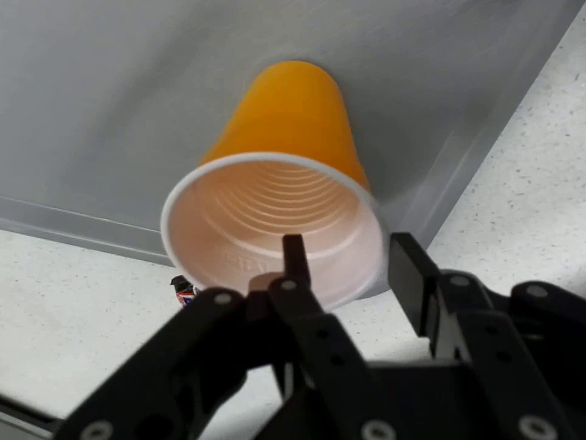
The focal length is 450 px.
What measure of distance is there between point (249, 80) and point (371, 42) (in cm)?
7.1

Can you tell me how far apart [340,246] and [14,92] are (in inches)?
8.97

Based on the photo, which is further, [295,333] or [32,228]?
[32,228]

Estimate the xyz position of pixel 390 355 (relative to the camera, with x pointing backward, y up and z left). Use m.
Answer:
(-0.437, -0.130, -0.094)

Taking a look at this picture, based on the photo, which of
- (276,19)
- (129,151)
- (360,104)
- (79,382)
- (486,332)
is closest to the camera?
(486,332)

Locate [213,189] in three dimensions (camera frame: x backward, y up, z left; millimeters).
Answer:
(-207, 14, 37)

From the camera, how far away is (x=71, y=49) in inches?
9.96

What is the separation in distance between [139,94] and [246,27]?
8.0 cm

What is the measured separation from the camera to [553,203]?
0.31m

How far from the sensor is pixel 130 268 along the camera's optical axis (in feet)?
1.25

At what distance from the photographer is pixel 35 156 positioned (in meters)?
0.30

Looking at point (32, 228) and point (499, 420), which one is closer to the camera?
point (499, 420)

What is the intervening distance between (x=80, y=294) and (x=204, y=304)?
34.4cm

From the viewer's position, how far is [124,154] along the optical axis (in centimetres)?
29.8

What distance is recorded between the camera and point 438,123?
0.898ft

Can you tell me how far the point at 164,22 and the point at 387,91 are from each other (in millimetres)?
132

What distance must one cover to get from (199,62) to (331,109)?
93mm

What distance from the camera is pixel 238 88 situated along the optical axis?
0.867ft

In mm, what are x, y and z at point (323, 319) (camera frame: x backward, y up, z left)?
(-100, -22, -7)

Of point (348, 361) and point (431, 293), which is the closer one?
point (348, 361)

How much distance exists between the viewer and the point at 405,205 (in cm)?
31.6

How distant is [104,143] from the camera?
29.4 cm

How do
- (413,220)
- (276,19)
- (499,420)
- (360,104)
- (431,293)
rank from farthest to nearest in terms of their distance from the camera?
(413,220), (360,104), (276,19), (431,293), (499,420)
